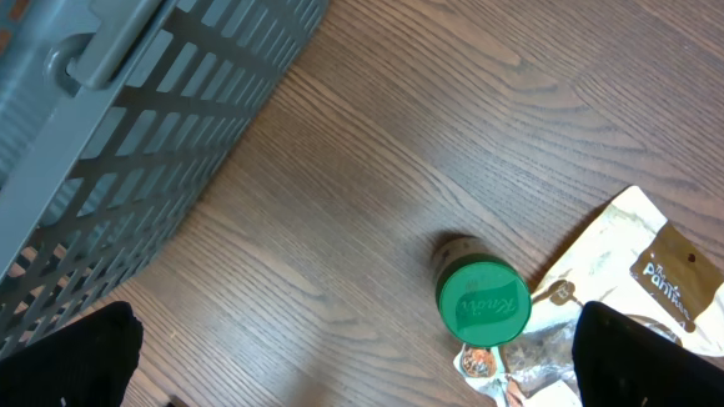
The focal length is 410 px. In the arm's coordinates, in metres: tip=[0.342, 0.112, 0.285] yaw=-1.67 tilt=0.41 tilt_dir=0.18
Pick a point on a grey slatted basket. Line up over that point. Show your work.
Grey slatted basket: at (115, 59)
Spot straight below the gripper: (372, 199)
Error right in the picture: about -0.080 m
Error up in the picture: about 0.071 m
Picture right, in the arm's axes = (cos(yaw), sin(yaw)) = (cos(-1.67), sin(-1.67)) = (-0.099, -0.995)
Picture up, in the arm's axes = (-sin(yaw), cos(yaw)) = (0.995, -0.099)
Move = error right * picture right + error up * picture up = -0.080 * (-0.099, -0.995) + 0.071 * (0.995, -0.099) = (0.079, 0.073) m
Goal = tip + move = (0.342, 0.112) + (0.079, 0.073) = (0.421, 0.185) m
Distance to move = sqrt(0.079^2 + 0.073^2) = 0.108 m
Lined up already (within 0.02 m)? 0.108 >= 0.02, so no
